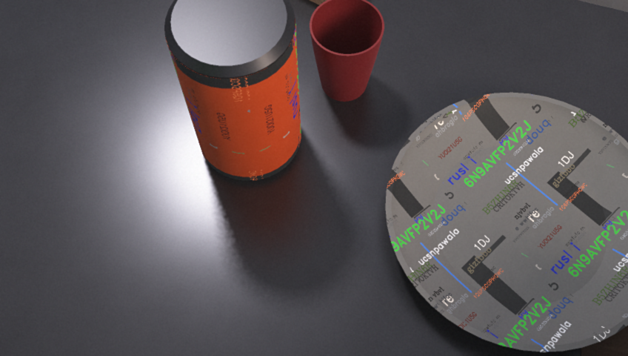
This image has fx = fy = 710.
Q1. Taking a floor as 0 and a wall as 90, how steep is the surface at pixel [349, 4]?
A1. ~85 deg

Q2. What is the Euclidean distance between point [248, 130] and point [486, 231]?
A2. ~0.157 metres

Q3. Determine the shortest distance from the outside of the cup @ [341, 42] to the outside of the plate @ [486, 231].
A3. ~0.047 metres

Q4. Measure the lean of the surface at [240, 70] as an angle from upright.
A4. ~45 deg

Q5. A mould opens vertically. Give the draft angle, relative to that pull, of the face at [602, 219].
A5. ~88 deg

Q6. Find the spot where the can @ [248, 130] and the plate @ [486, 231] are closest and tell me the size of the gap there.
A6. ~0.062 metres

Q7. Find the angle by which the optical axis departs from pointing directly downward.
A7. ~26 deg

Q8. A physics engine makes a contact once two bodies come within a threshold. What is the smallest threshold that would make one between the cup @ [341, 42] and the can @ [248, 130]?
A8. ~0.020 metres

